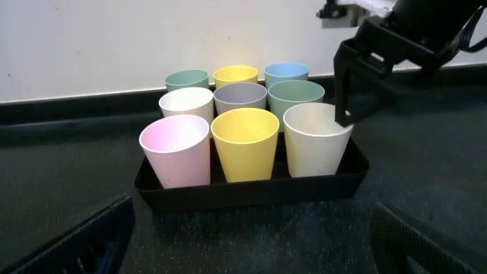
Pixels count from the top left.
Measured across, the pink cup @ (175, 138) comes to six centimetres.
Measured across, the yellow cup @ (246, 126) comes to six centimetres.
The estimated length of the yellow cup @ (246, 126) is nine centimetres.
